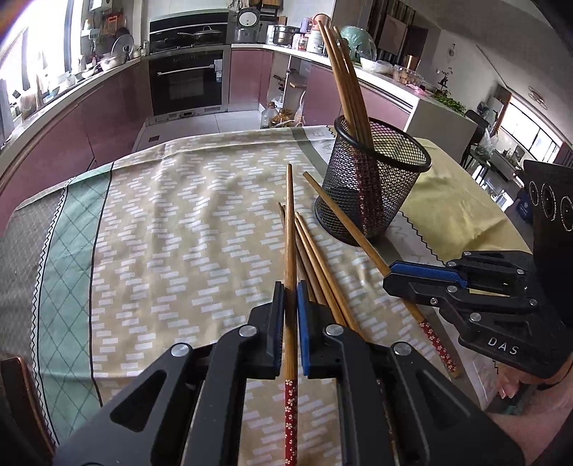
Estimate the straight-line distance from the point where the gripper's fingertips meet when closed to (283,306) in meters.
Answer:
0.029

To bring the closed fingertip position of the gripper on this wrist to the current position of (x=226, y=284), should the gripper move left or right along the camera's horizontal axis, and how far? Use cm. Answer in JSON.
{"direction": "left", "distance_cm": 4.9}

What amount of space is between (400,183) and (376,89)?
828 mm

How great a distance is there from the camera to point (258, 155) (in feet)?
0.932

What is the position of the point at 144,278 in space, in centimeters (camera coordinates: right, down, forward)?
(-12.0, 3.9, 15.1)

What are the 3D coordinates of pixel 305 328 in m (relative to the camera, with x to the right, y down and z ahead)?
(0.007, 0.040, 0.084)

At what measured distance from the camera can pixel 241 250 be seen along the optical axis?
0.186 meters

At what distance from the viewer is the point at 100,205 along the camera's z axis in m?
0.188

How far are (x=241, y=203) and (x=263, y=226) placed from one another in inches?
1.47

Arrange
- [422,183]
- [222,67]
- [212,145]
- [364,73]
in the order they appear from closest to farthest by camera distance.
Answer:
[212,145] < [422,183] < [364,73] < [222,67]

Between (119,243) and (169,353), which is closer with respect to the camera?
(169,353)

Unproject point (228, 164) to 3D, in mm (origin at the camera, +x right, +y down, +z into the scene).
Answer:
(-77, -84, 262)

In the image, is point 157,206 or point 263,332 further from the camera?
point 157,206

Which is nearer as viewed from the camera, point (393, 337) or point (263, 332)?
point (263, 332)

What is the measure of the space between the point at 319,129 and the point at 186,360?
0.368m

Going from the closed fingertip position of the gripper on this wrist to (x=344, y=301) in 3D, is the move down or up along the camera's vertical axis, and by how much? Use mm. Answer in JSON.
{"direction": "down", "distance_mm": 20}

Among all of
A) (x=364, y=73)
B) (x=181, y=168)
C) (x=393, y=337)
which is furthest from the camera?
(x=364, y=73)

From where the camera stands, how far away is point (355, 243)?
0.674ft

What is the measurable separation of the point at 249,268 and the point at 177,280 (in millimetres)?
61

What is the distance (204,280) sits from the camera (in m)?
0.162

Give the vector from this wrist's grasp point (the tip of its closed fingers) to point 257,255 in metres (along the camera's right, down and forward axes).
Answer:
(-0.027, -0.014, 0.055)

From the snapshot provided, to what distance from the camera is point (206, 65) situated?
1.604 metres

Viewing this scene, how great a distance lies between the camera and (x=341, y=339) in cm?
7.4

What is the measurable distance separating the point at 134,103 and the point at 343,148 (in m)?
2.202

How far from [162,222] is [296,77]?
66.80 inches

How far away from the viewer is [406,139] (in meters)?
0.182

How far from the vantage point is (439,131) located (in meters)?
0.696
